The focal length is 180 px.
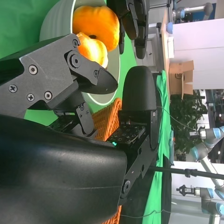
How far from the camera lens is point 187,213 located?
4.853 feet

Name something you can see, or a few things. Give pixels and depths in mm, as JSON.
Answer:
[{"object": "bowl", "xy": [54, 19], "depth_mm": 269}, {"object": "basket", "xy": [106, 117], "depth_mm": 404}]

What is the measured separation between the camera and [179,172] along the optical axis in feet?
2.907

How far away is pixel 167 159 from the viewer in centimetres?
126.2

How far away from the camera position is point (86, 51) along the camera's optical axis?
283mm

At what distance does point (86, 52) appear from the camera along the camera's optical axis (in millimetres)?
283

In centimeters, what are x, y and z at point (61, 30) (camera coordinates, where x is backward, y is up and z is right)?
(-25.7, 11.3, -7.0)

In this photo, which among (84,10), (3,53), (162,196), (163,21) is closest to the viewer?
(3,53)

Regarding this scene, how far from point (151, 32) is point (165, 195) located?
176.6cm

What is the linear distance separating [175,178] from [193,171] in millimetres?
982

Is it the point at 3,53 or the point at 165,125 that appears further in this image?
the point at 165,125

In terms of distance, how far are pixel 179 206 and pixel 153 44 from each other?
1778 mm

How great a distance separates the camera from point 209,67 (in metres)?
2.447

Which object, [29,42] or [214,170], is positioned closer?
[29,42]

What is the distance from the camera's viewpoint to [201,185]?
1.683 meters

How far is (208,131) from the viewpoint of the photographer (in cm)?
122.9

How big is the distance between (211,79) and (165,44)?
107.3cm

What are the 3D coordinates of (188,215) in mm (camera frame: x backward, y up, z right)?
(-1482, -890, 656)
